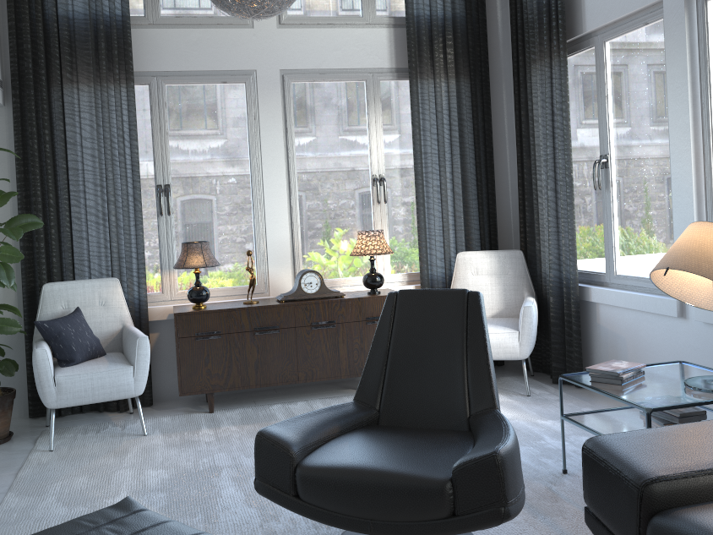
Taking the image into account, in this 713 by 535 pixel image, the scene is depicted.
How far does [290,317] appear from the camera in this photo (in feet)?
14.6

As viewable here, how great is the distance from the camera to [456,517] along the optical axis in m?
2.16

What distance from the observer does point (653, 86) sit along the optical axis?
387cm

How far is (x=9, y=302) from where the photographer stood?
14.8 feet

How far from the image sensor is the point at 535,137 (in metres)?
4.78

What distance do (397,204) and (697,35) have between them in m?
2.17

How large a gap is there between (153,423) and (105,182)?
1.46 meters

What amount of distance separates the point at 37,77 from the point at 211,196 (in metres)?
1.26

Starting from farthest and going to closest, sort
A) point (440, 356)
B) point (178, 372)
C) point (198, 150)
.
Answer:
1. point (198, 150)
2. point (178, 372)
3. point (440, 356)

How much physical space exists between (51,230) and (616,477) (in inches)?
139

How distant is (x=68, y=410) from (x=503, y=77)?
142 inches

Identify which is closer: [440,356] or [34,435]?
[440,356]

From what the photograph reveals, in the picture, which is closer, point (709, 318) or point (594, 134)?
point (709, 318)

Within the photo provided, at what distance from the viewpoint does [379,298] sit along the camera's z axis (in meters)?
4.58

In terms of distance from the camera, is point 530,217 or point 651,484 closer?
point 651,484

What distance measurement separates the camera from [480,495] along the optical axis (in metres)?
2.13

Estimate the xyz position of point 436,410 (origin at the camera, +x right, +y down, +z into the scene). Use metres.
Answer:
(0.29, 0.51, 2.73)

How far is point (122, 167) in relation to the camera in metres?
4.50

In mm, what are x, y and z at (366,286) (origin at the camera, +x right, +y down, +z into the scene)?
(60, 120, 4682)

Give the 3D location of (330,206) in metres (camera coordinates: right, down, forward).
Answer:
(-0.17, -0.41, 5.00)

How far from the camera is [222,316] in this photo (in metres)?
4.34

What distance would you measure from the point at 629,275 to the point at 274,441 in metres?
2.57

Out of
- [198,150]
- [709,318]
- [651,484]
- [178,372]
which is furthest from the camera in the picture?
[198,150]
